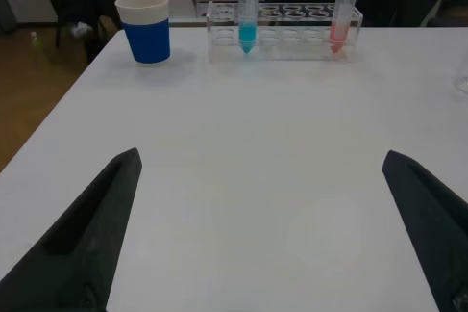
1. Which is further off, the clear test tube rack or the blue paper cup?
the clear test tube rack
